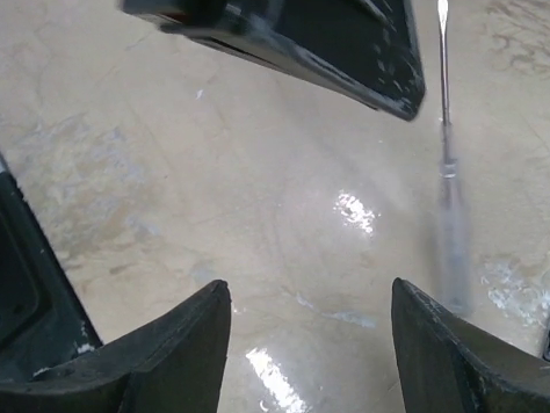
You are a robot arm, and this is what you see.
(1) Tell me how far into the scene the point at column 547, row 1 sits, measured from the camera. (in mm)
Solution: 265 millimetres
(2) Let me know the depth of the point at column 296, row 216. (in mm)
Solution: 261 millimetres
(3) What's the range from the camera to the point at column 172, row 352? (in mm)
Solution: 89 millimetres
(4) In three-dimensional space, how far apart are the point at column 43, row 26 and the point at column 273, row 303? (in mm)
Solution: 348 millimetres
(5) distance camera the point at column 407, row 150
(in mm)
Solution: 255 millimetres
(6) depth check: the point at column 273, row 303 beyond the point at column 43, row 26?
Solution: no
(7) Camera-to-point at column 364, row 343 range? (in mm)
Solution: 217 millimetres
(8) Now find how far the point at column 296, row 216 is from the point at column 364, row 343. (in mm)
Solution: 82 millimetres
